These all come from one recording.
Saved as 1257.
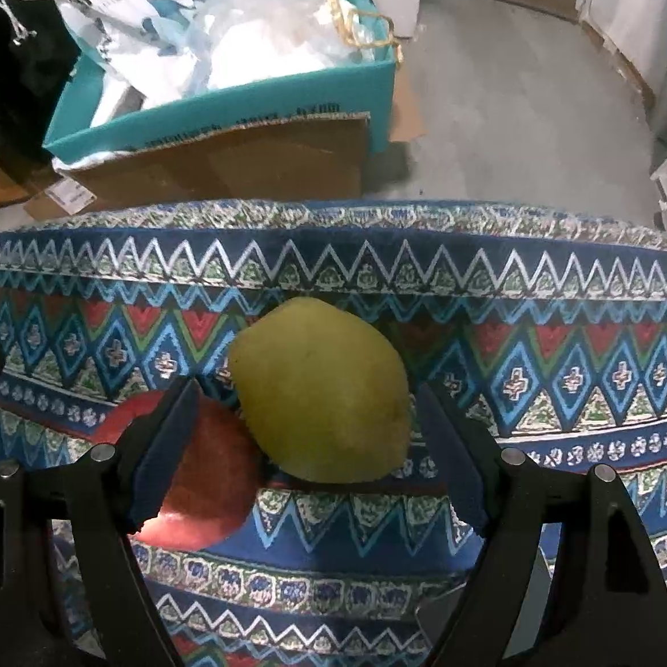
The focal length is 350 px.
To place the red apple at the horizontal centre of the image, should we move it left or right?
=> right
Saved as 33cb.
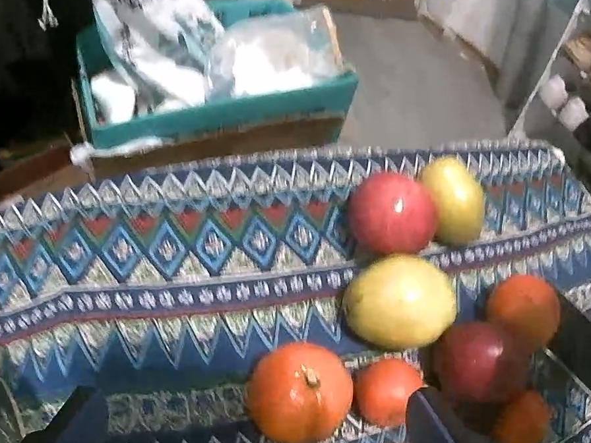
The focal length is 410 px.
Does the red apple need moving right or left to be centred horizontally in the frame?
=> left
